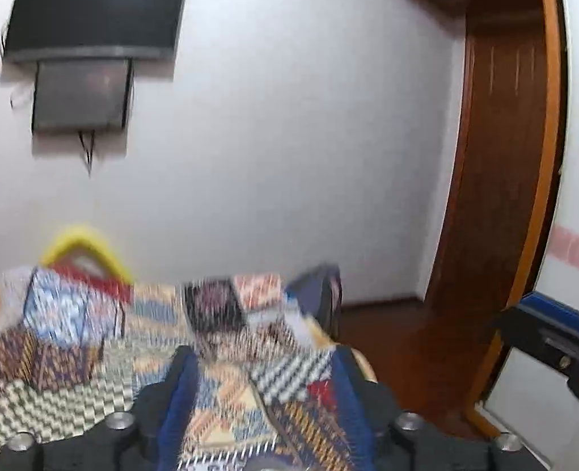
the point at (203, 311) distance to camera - 843 mm
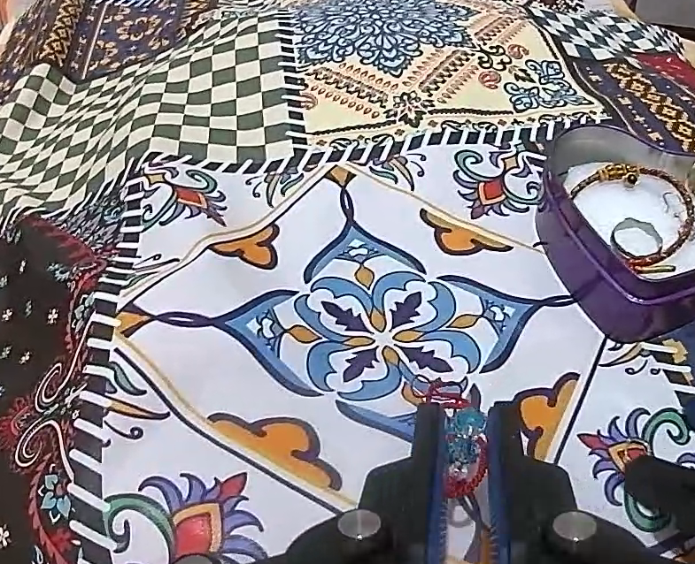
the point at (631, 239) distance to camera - 192 mm
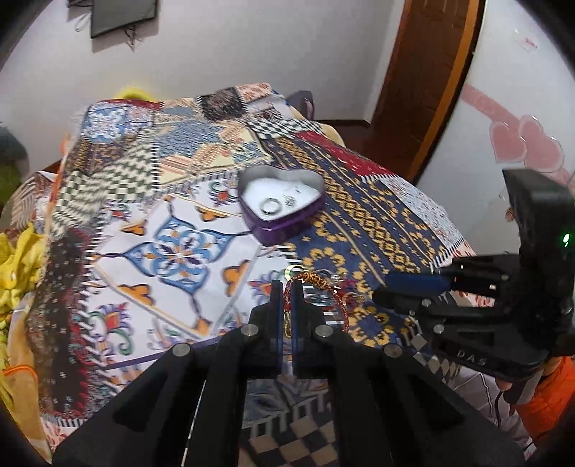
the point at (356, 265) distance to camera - 210 mm
